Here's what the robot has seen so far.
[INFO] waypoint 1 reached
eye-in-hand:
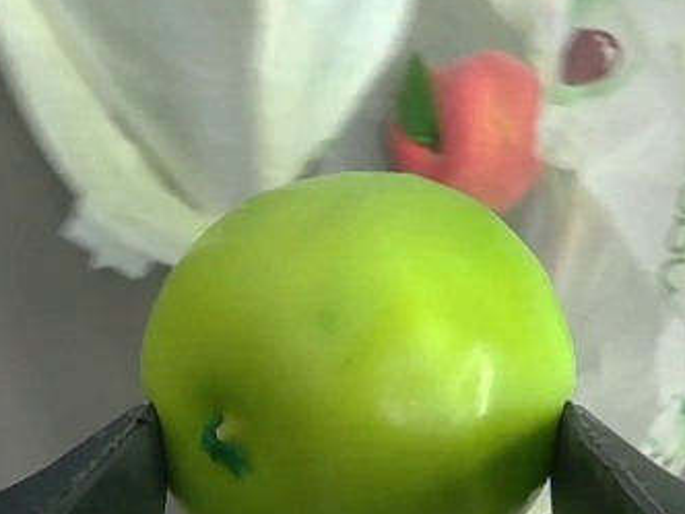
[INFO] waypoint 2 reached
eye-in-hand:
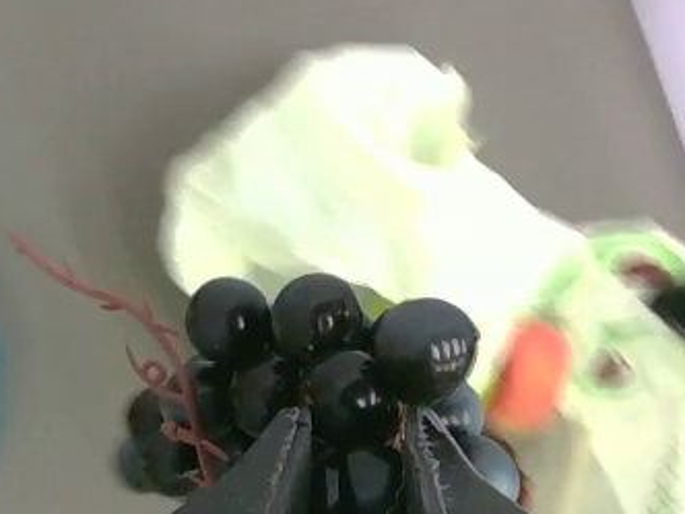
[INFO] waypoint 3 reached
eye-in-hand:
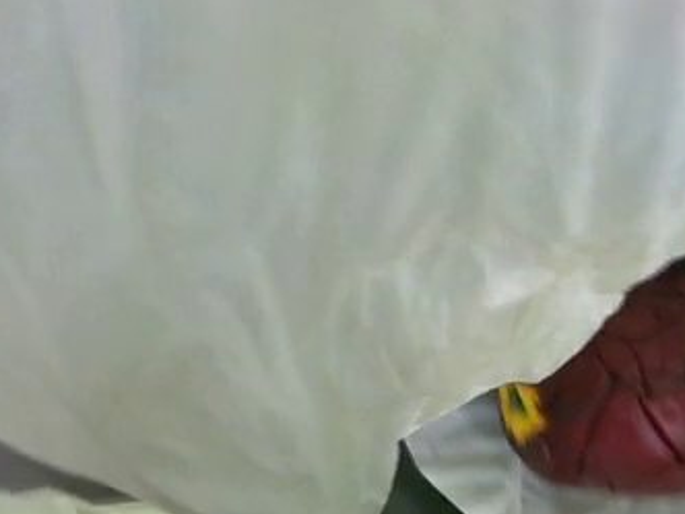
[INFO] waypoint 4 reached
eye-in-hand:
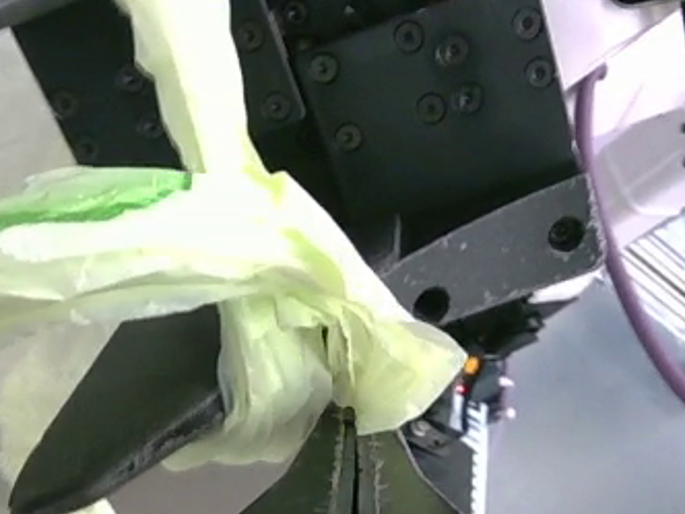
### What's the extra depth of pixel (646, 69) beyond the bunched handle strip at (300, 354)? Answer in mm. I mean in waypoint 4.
200

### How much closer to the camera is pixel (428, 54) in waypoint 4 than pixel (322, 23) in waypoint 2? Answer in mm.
383

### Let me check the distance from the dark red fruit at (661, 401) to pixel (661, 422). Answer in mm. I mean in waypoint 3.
5

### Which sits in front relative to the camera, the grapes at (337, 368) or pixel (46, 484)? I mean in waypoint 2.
grapes at (337, 368)

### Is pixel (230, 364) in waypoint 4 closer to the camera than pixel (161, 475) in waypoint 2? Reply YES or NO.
YES

